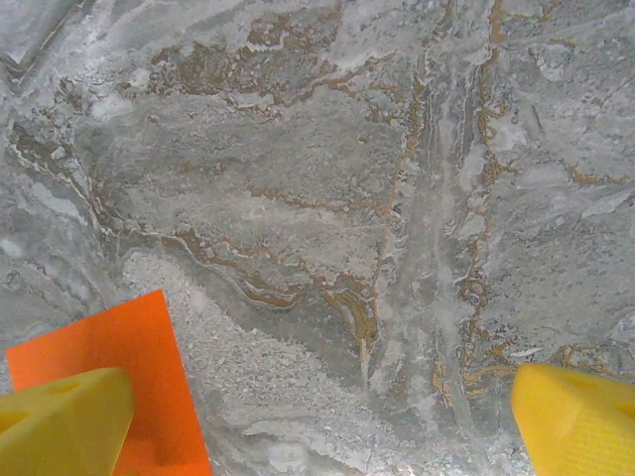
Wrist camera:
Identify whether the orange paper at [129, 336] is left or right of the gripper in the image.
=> Left.
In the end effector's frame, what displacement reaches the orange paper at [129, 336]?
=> Left 0.120m, down 0.088m and forward 0.124m.
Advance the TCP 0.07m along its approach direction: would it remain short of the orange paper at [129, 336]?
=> Yes.
